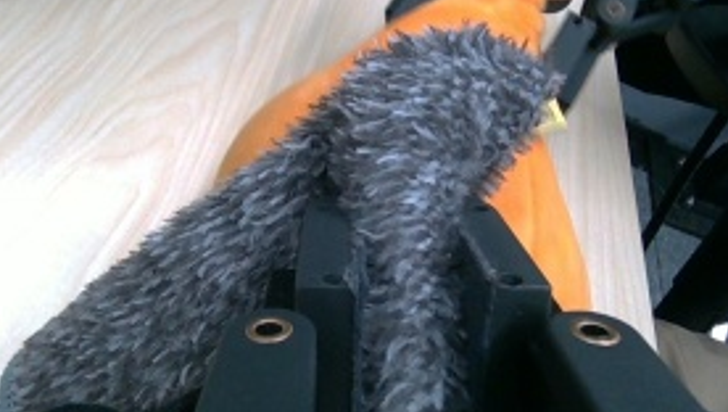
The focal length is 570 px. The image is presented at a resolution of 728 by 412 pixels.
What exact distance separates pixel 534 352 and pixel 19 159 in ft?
0.719

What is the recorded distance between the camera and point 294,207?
101 millimetres

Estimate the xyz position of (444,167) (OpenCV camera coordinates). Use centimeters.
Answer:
(1.3, -0.6, 9.5)

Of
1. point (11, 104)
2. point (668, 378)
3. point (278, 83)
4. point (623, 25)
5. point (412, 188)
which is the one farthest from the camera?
point (278, 83)

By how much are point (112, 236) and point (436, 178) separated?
16.1 centimetres

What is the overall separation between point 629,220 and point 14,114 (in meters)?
0.294

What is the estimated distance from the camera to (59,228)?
0.685 ft

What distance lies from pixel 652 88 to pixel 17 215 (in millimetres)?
1339

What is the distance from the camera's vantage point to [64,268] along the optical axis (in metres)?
0.200

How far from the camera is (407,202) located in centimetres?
9.1

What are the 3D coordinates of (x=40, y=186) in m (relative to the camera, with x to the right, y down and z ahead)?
(-0.126, -0.008, 0.217)

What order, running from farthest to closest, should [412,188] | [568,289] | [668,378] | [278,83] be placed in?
[278,83], [568,289], [412,188], [668,378]

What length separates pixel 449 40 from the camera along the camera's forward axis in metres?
0.107

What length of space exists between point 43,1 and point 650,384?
315 millimetres

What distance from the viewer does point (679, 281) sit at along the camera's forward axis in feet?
1.730

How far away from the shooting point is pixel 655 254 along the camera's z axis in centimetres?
126.7

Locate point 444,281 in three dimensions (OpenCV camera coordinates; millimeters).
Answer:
(12, 11, 88)

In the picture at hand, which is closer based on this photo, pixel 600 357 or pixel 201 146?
pixel 600 357

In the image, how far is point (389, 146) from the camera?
0.310 feet

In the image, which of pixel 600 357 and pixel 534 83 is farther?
pixel 534 83

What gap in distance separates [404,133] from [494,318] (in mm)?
34

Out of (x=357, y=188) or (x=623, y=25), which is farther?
(x=623, y=25)

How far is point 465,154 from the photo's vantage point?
97 mm
